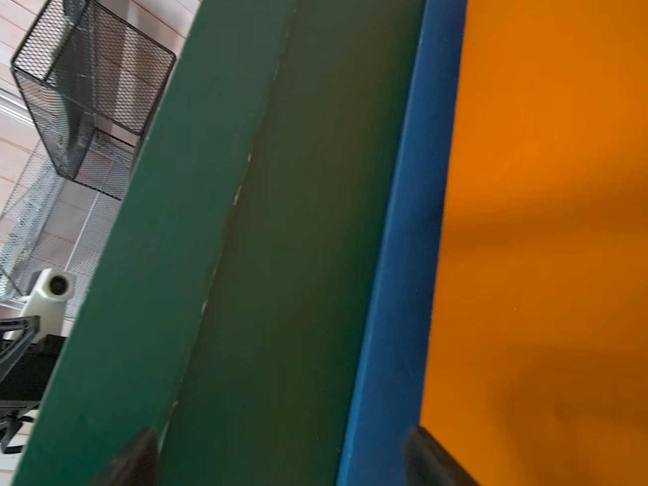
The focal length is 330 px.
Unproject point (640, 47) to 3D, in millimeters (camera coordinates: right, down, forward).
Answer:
(96, -56, 118)

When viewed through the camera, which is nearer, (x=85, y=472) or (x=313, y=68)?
(x=85, y=472)

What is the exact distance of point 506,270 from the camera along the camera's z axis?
125 millimetres

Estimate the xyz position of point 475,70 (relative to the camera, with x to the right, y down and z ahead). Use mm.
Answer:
(71, -77, 174)

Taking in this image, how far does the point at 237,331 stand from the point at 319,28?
0.477 ft

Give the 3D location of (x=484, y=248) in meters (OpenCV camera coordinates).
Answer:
(0.060, 0.002, 0.136)

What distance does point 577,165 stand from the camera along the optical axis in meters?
0.120

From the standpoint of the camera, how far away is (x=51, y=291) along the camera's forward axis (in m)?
0.323

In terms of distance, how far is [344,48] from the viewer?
18.2cm

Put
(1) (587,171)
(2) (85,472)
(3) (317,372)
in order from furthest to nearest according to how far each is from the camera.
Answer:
(3) (317,372) → (1) (587,171) → (2) (85,472)

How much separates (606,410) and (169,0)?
50.4 cm

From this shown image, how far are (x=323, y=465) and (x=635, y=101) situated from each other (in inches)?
6.33

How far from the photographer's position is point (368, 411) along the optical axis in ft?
0.500

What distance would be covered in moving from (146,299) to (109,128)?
0.668 meters

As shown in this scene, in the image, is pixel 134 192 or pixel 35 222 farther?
pixel 35 222

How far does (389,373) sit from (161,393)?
10.4 centimetres

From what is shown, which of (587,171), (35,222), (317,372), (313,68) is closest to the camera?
(587,171)

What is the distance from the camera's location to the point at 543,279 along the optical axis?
0.115 metres

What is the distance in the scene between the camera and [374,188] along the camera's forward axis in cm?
18.2

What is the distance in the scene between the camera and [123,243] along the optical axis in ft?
0.346

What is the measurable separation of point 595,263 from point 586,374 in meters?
0.030

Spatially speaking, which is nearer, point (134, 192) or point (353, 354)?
point (134, 192)

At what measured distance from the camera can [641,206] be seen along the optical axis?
0.103 meters
